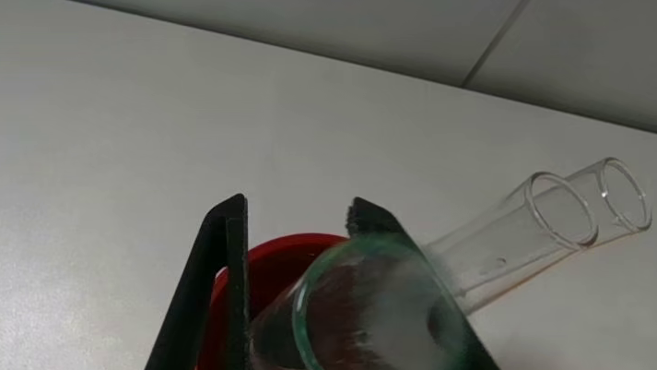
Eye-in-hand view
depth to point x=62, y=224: 0.274m
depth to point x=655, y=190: 0.333m
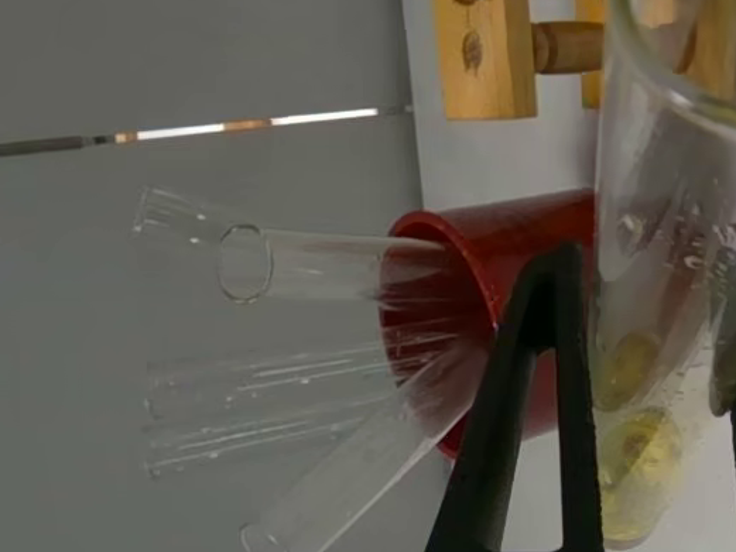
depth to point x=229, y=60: 0.433m
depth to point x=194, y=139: 0.431m
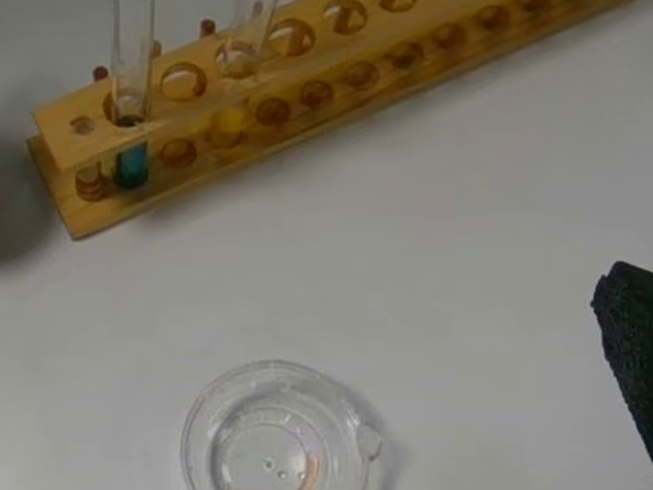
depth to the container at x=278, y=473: 0.439m
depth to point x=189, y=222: 0.483m
